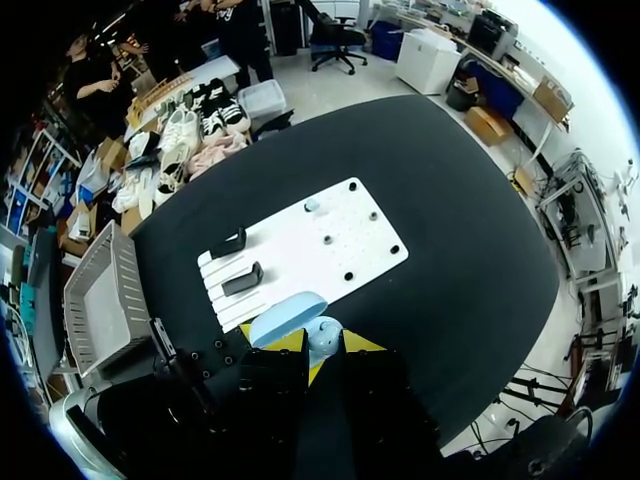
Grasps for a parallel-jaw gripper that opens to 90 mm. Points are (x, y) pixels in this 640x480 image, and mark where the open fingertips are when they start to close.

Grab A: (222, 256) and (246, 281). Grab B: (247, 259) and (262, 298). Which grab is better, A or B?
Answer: B

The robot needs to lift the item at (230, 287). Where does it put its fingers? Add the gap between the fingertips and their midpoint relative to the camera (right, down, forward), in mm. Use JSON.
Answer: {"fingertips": [[241, 270], [253, 296]], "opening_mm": 42, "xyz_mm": [-110, 46, 285]}

